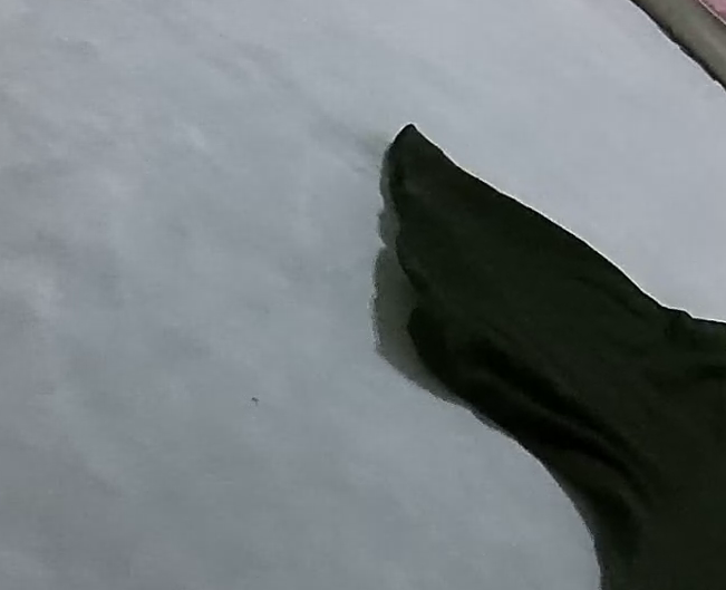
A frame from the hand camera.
The estimated depth of the wide grey bed located at (1, 117) from the camera is 22.2cm.
Between pixel (528, 165) and pixel (323, 422), the lens is nearest to pixel (323, 422).
The wide grey bed located at (1, 117) and pixel (446, 567) sit about 17.7cm from each other.
Between pixel (716, 106) and pixel (576, 582), the one that comes first in depth is pixel (576, 582).
Along the camera's viewing axis, pixel (446, 567) is 20.6cm out.
The estimated depth of pixel (152, 355) from the camera is 19.8cm.
Measured point to point, pixel (187, 145) and pixel (323, 422) are 10.3cm apart.
The range from the camera to pixel (187, 145) is 25.9cm.
